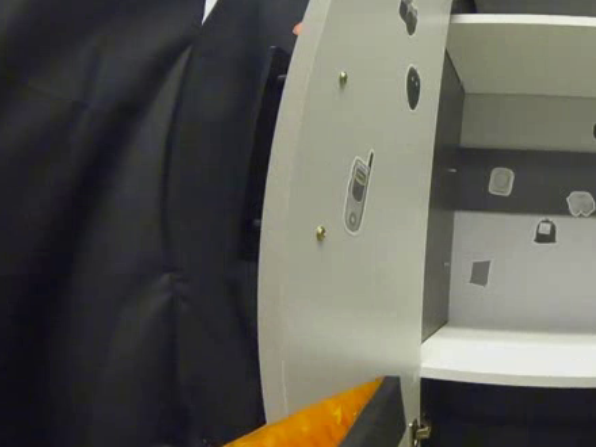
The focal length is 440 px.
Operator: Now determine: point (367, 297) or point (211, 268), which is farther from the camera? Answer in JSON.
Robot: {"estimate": "point (211, 268)"}
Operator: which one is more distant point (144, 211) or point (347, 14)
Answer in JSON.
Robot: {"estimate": "point (144, 211)"}
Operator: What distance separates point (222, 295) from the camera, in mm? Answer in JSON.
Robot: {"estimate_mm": 1219}
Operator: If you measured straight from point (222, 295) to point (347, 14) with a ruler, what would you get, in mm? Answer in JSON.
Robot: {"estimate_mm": 1064}
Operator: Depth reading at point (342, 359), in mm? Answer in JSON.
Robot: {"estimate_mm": 287}
